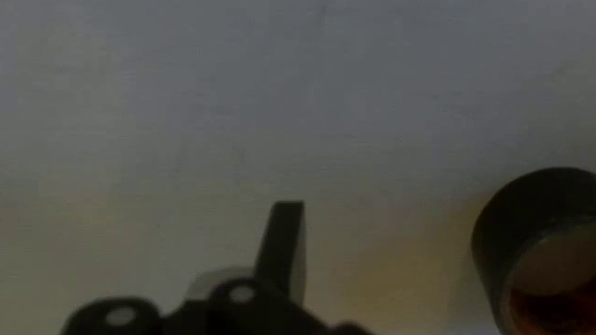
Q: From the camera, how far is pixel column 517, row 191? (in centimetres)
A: 18.5
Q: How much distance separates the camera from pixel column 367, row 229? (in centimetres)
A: 19.6
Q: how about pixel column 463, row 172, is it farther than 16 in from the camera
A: no
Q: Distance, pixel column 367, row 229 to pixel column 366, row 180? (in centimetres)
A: 1.6
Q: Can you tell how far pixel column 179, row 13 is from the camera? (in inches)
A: 6.8
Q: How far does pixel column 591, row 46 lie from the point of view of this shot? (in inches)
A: 6.7
